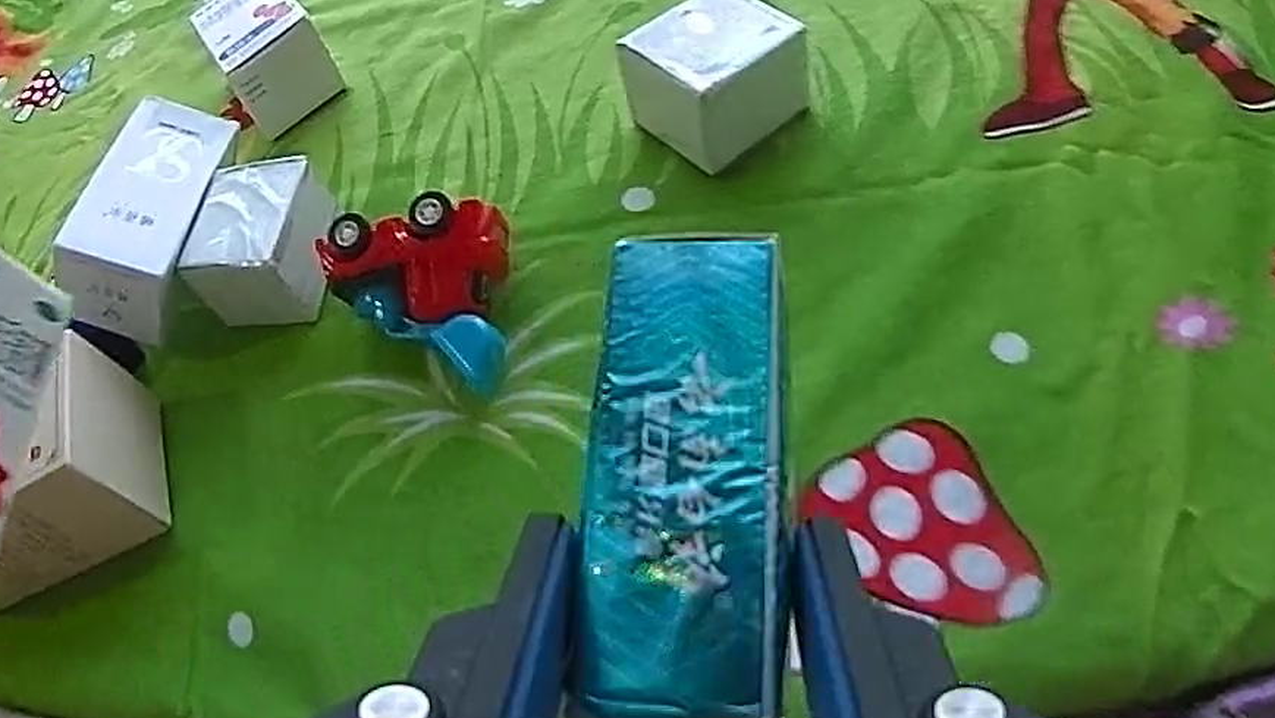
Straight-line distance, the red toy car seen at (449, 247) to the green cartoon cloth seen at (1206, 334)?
~0.214 meters
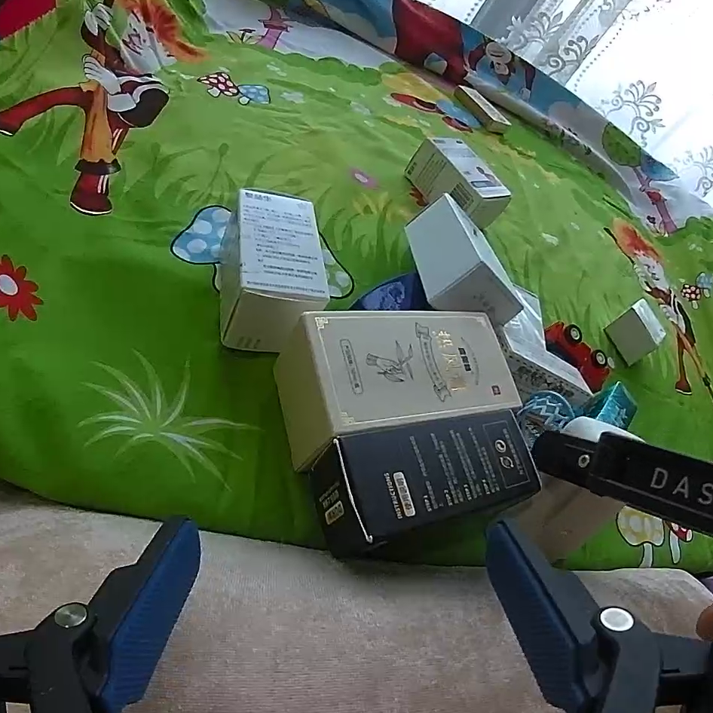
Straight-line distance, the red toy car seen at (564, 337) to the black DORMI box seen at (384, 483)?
~0.180 meters
